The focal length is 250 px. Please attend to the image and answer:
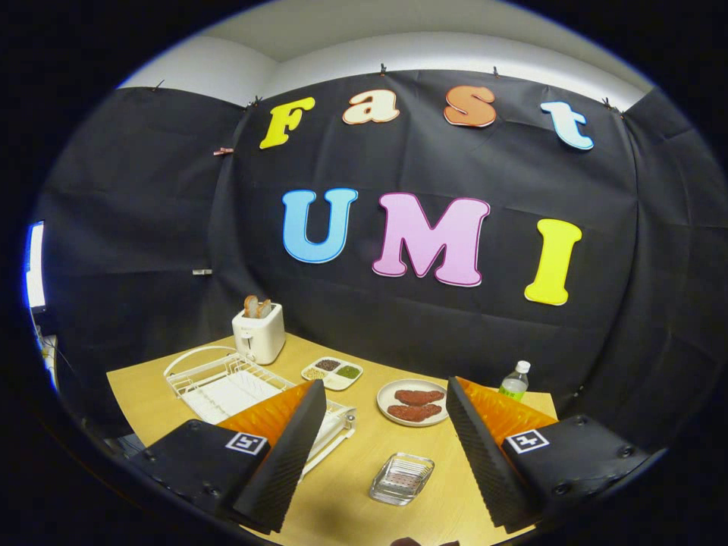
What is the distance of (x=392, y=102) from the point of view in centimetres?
70.3

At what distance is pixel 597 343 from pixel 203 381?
1.251m

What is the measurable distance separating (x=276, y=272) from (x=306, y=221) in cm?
27.6

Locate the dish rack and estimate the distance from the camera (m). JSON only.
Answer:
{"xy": [225, 383], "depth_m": 0.536}

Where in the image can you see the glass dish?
(401, 478)

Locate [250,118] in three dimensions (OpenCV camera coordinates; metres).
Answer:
(-0.645, -0.958, 0.985)

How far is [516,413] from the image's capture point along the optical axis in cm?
8.0

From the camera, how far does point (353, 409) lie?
16.24 inches

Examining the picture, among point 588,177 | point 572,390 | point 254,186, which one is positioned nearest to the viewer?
point 588,177

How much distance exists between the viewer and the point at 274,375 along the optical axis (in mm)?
519

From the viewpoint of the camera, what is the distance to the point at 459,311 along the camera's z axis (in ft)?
2.352

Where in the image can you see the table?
(355,484)

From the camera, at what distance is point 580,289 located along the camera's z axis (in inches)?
21.96

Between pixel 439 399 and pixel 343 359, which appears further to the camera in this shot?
pixel 343 359

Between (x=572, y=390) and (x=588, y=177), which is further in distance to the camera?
(x=572, y=390)

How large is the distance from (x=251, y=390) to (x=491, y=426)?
0.634 meters

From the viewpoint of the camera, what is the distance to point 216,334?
1.036 m

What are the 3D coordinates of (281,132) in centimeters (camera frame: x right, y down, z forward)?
(-38.8, -72.1, 90.1)

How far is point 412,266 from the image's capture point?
76.1 centimetres

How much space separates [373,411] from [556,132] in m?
1.118
